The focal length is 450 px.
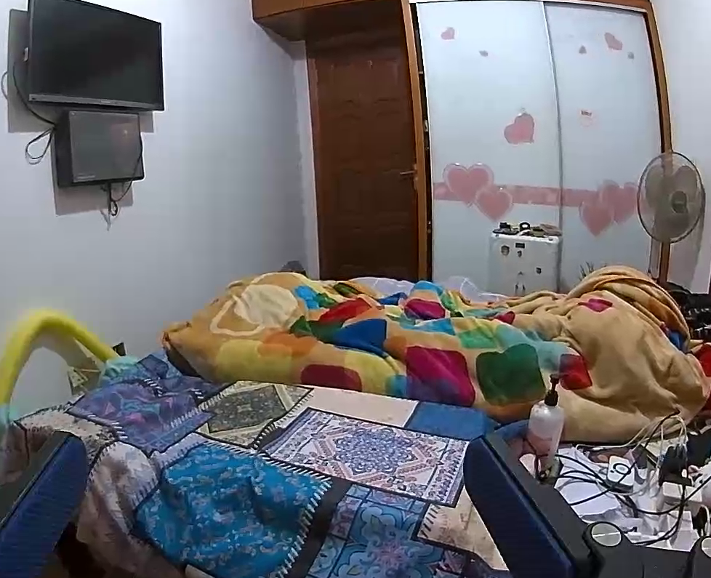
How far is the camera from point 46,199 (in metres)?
1.27

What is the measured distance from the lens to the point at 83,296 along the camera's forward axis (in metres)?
1.46

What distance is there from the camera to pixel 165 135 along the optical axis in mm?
1859

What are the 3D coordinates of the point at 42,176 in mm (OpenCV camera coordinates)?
(-1054, -412, 1236)

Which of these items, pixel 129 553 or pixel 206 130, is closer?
pixel 129 553

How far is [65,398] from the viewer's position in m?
1.36

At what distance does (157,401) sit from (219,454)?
0.22 meters

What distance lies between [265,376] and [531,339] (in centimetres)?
59.8

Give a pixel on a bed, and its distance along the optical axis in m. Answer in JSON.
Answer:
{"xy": [286, 472], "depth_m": 0.627}

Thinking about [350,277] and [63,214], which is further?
[350,277]

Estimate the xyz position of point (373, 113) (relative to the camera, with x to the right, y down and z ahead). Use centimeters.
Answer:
(16.5, -127.8, 310.9)

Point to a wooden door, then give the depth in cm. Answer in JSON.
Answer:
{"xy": [362, 160], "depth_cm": 321.8}

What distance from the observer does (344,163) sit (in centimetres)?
326.2

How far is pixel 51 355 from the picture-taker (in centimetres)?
129.9

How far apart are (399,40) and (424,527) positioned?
319.2cm

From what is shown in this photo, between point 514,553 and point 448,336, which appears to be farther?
point 448,336

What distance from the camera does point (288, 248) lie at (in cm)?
320.7

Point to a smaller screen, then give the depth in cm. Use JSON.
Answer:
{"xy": [100, 149], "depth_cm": 139.8}

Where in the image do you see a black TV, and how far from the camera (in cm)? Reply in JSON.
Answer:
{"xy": [94, 52], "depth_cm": 129.1}

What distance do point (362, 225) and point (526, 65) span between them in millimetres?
1671

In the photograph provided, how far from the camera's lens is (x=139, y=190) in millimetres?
1730
